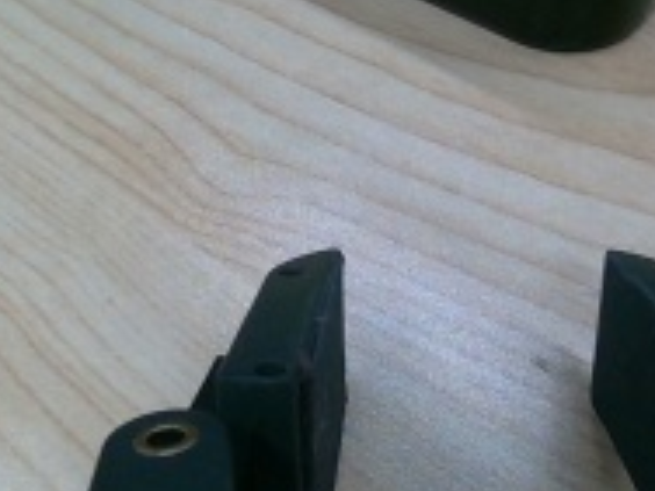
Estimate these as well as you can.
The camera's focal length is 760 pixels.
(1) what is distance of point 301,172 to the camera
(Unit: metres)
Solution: Maybe 0.133 metres.
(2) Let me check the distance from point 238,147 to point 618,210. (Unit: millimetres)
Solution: Approximately 66 millimetres.
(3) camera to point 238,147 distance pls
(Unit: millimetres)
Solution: Roughly 137 millimetres from the viewpoint.
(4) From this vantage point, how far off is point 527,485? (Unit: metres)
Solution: Looks like 0.099 metres.
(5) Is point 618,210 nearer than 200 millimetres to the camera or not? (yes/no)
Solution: Yes.
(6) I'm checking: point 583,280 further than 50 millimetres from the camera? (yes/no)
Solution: Yes.
